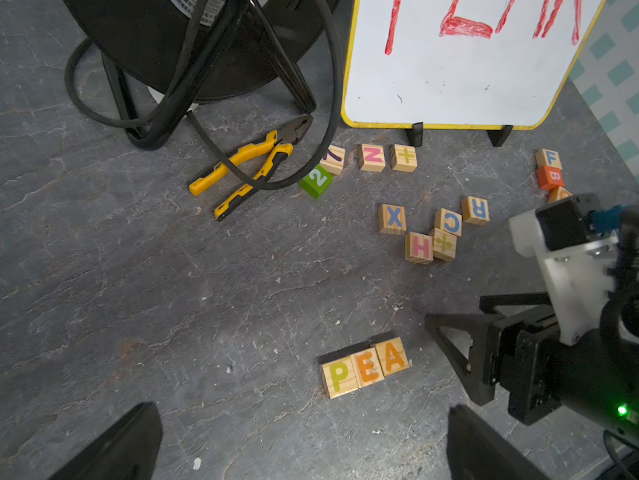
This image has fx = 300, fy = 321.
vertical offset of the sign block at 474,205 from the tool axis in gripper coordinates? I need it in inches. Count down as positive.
1.3

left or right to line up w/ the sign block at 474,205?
right

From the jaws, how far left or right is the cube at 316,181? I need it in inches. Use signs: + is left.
-0.7

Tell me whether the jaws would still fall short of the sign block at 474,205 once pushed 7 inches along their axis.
Yes

